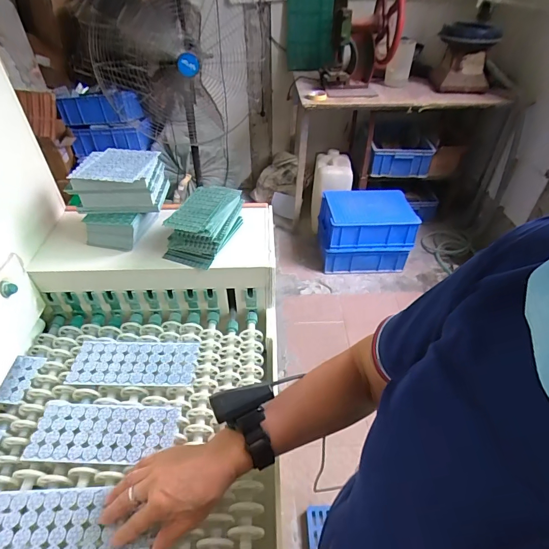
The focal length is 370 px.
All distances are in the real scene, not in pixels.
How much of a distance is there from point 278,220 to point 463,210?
1.15m

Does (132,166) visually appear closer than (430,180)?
Yes

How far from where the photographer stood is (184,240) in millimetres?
620

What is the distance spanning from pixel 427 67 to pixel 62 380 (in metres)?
2.17

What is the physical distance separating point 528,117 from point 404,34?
2.368 ft

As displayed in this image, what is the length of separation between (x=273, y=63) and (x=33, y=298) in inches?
75.79

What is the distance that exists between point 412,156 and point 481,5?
733 millimetres

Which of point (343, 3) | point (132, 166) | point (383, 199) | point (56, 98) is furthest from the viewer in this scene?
point (56, 98)

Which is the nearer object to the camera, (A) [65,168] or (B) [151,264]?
(B) [151,264]

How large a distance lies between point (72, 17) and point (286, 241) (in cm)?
165.8

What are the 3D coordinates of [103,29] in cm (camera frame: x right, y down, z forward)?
(-87.0, -124.8, 189.1)

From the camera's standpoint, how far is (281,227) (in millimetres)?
2469

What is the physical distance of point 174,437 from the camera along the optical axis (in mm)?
511

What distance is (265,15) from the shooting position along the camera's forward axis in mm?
1763

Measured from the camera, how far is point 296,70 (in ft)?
6.91

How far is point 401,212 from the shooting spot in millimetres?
2012

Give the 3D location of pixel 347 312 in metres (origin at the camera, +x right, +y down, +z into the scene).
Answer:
(0.387, 0.201, 1.974)

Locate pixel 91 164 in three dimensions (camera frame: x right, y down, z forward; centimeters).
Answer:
(-30.8, -18.5, 62.6)

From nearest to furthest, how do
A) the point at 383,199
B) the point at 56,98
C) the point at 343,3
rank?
1. the point at 343,3
2. the point at 383,199
3. the point at 56,98

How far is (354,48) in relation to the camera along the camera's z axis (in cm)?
181.1

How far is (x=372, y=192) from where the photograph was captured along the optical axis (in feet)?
6.92

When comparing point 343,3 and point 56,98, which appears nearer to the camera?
point 343,3

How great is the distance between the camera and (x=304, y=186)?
2.53 metres
